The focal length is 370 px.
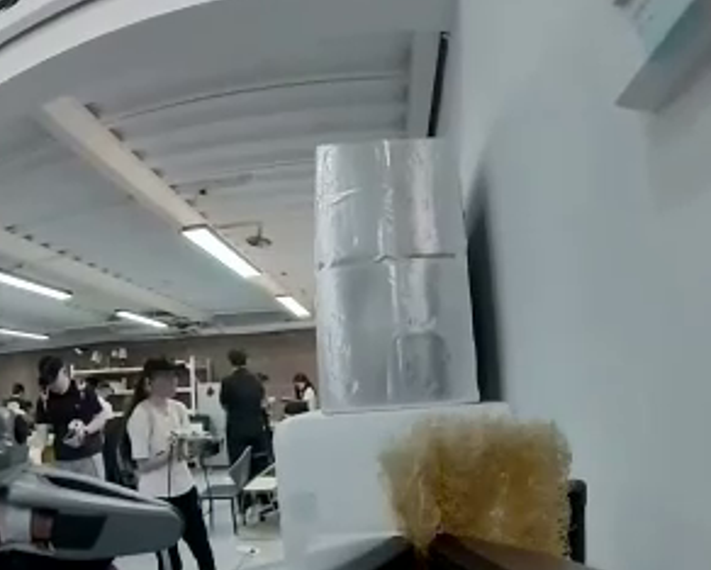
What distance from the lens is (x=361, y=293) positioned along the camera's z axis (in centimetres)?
83.9

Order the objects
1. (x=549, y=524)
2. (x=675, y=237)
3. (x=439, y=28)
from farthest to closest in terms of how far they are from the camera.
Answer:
(x=439, y=28) > (x=675, y=237) > (x=549, y=524)

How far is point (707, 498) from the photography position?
0.18 meters

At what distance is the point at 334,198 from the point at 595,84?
2.090 ft

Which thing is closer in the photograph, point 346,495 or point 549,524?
point 549,524

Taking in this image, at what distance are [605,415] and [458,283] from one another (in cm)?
48.8

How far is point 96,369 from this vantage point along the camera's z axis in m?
5.06

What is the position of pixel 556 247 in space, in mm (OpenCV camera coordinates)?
(306, -68, 518)

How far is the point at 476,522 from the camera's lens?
9.2 cm

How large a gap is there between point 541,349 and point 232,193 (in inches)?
113.87

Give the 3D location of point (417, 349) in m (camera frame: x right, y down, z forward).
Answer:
(0.134, 0.140, 0.785)

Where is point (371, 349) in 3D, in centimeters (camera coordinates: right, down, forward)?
(3.3, 14.1, 79.9)

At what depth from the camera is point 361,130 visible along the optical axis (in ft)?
7.66

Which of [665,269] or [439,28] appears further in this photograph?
[439,28]

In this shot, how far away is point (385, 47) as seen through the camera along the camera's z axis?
1.71 metres

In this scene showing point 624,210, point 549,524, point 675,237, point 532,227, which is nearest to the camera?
point 549,524

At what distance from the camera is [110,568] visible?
18.1 centimetres

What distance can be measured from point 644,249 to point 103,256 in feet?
15.43

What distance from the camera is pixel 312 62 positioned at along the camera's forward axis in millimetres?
1804

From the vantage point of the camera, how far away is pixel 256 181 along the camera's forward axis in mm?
2848

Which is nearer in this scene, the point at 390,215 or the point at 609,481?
the point at 609,481

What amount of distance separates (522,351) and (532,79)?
0.51 metres

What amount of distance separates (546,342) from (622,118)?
0.35 m
